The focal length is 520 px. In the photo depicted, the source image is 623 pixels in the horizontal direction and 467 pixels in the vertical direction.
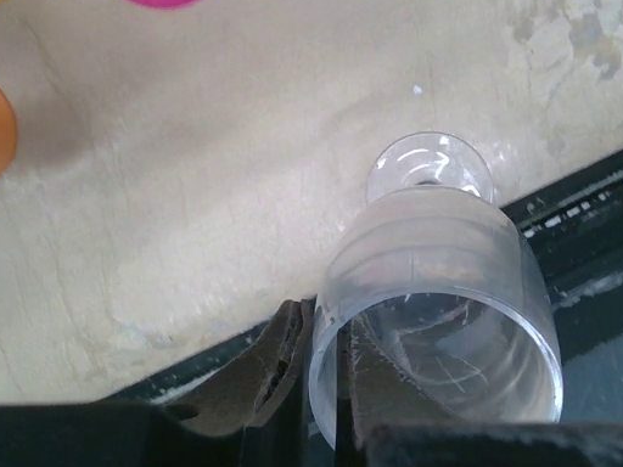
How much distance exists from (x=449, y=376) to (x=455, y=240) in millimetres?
41

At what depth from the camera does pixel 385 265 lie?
0.121m

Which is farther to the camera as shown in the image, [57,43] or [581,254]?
[581,254]

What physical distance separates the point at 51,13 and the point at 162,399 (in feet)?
0.784

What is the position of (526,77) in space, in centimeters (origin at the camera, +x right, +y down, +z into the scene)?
(14.1, -10.3, 33.1)

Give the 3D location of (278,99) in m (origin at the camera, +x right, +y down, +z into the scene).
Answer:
(-0.020, -0.080, 0.314)

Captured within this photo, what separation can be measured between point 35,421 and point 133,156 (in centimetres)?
29.6

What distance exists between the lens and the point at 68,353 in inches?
13.28

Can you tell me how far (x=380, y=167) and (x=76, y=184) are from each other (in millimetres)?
180

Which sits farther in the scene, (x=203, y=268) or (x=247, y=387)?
(x=203, y=268)

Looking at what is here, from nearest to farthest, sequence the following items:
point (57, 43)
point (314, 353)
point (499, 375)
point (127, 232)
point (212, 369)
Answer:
point (314, 353)
point (499, 375)
point (57, 43)
point (127, 232)
point (212, 369)

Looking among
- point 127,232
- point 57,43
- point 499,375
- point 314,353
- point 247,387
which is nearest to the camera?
point 247,387

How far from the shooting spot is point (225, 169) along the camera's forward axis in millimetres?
321

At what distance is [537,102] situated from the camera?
0.336 metres

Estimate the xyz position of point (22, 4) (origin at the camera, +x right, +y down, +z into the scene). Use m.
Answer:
(-0.152, -0.121, 0.284)

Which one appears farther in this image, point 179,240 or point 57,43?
point 179,240

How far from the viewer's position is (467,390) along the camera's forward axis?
13.8 cm

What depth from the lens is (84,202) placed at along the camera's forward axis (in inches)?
12.40

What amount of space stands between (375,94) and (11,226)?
0.227m

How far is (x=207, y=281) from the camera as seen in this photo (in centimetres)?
33.8

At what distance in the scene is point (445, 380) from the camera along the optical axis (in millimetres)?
142

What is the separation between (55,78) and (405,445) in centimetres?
31.7

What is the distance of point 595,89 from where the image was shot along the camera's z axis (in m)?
0.339
